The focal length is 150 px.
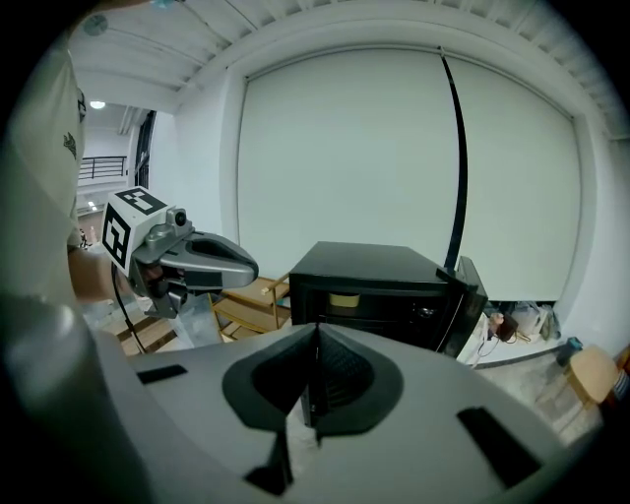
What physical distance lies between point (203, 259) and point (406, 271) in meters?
0.373

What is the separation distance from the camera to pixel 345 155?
0.893 m

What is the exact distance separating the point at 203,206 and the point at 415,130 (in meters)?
1.852

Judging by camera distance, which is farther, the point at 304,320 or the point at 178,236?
the point at 304,320

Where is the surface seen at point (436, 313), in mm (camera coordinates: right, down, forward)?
(296, 155, 295)

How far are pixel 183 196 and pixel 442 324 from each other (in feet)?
7.400

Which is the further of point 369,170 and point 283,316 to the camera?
point 283,316

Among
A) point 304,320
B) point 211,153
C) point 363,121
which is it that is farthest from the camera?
point 211,153

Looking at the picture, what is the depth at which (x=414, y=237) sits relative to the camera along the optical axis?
0.903 metres

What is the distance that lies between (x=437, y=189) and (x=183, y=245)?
1.202 m

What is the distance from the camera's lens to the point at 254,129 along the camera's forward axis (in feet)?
3.385

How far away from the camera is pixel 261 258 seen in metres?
1.297

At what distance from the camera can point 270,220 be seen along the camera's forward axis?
46.54 inches

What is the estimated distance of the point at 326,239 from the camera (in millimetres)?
1082

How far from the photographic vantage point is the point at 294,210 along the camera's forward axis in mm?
1096

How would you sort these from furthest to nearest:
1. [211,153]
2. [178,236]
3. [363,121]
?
1. [211,153]
2. [363,121]
3. [178,236]

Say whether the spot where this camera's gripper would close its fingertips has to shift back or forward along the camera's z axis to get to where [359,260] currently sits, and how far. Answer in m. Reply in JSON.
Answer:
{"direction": "forward", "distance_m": 0.280}

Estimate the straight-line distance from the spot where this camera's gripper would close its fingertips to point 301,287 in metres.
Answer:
0.196

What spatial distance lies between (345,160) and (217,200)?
42.89 inches

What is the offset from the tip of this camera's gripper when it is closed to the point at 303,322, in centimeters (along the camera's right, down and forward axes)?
(-2.4, 10.9, 21.1)

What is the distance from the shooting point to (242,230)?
1.298 metres

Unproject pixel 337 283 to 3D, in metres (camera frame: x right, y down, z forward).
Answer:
(0.039, 0.064, 0.285)

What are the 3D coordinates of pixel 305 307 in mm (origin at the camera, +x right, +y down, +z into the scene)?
(-25, 123, 310)

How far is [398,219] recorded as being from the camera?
2.970 feet

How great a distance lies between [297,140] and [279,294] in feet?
3.625

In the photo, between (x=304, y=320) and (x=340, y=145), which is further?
(x=340, y=145)

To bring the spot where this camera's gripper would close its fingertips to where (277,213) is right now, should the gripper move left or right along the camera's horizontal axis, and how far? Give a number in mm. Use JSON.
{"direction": "left", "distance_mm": 313}
